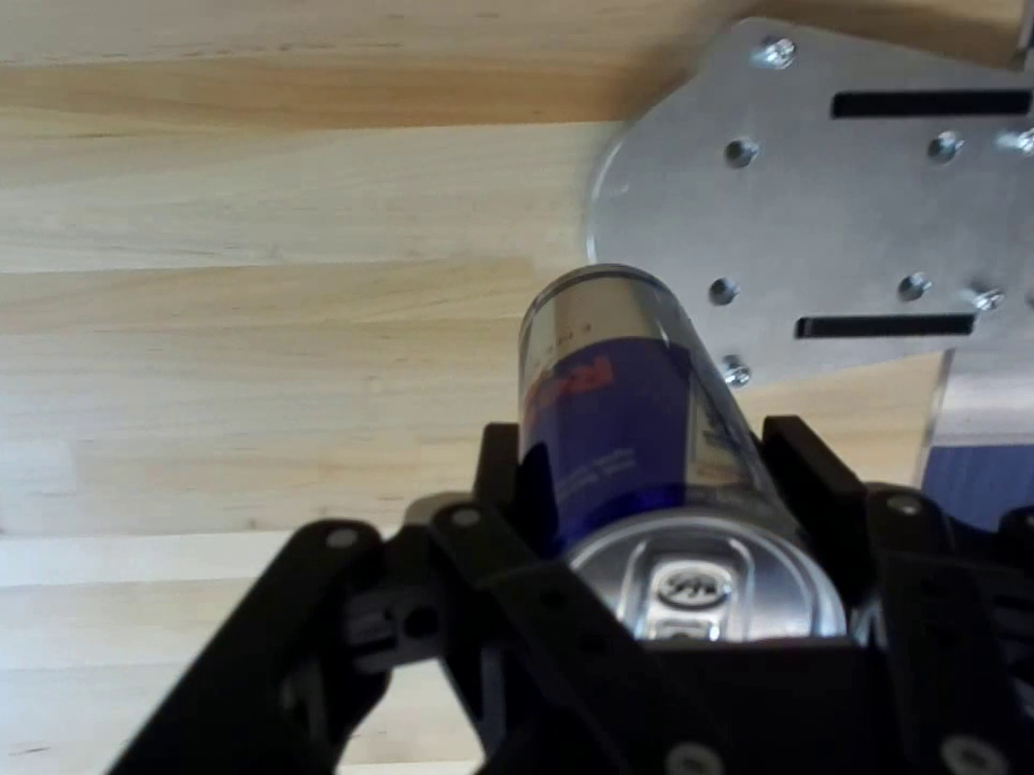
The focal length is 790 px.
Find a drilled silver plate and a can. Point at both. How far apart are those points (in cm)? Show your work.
Drilled silver plate: at (847, 213), depth ≈ 39.6 cm
Can: at (679, 536), depth ≈ 12.1 cm
Difference in the image plane ≈ 18.3 cm
Depth difference = 39.6 - 12.1 = 27.5 cm
Total distance = sqrt(difference in the image plane^2 + depth difference^2) = sqrt(18.3^2 + 27.5^2) = 33.0 cm
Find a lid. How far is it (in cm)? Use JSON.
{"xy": [698, 577], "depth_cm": 12.4}
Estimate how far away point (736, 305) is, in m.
0.414
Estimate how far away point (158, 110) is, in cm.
38.4
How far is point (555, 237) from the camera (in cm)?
41.6
